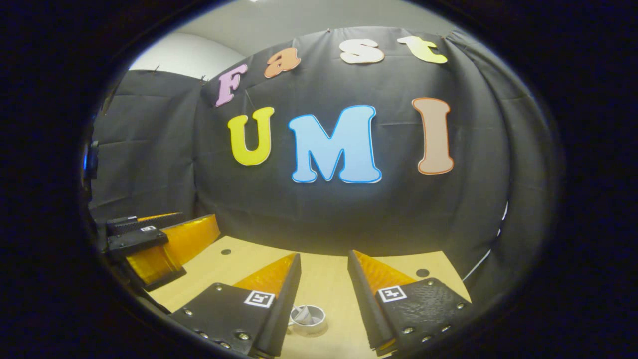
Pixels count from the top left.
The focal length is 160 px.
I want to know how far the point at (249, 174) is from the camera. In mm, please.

roughly 730 millimeters

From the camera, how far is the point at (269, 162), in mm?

roughly 671 millimeters

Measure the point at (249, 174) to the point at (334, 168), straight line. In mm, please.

roughly 413 millimeters

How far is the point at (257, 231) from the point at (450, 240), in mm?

roughly 938 millimeters

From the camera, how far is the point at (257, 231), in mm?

roughly 808 millimeters

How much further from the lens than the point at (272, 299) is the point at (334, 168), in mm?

roughly 495 millimeters

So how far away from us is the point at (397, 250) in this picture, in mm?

roughly 584 millimeters

